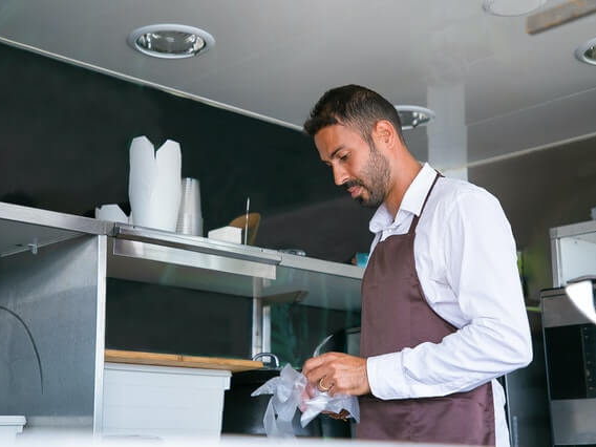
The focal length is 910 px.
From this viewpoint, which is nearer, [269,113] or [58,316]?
[58,316]

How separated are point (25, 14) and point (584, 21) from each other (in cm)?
162

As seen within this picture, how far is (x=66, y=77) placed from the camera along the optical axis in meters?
2.90

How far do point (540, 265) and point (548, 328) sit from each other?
606mm

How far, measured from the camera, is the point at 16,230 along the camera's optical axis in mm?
2269

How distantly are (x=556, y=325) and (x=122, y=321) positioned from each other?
59.8 inches

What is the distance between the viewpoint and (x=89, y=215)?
2.85m

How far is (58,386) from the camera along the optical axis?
230cm

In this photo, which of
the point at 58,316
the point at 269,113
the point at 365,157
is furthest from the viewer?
the point at 269,113

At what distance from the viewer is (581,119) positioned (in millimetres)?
3522

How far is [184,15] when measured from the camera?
261 centimetres

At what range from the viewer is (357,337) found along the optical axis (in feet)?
11.4

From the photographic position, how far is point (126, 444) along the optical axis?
62cm

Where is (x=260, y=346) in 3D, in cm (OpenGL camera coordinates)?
(-13, -44, -325)

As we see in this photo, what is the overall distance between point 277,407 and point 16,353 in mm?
959

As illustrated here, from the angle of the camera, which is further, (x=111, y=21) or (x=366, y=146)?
(x=111, y=21)

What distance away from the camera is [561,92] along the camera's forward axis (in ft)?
10.6

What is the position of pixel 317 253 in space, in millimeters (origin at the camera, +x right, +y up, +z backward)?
(76, -118, -3571)

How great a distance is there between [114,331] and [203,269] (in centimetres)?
37

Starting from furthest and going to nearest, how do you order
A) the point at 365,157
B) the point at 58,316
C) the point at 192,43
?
the point at 192,43, the point at 58,316, the point at 365,157

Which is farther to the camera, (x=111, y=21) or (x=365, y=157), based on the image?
(x=111, y=21)

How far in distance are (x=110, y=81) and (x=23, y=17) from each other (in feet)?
1.52

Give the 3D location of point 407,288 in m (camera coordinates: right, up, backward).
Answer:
(0.21, -0.12, -1.70)
